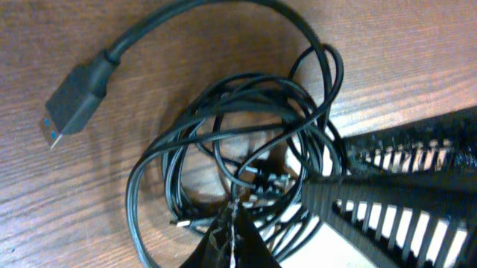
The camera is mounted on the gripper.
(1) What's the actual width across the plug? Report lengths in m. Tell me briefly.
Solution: Around 0.018 meters across.
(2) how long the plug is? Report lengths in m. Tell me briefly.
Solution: About 0.043 meters.
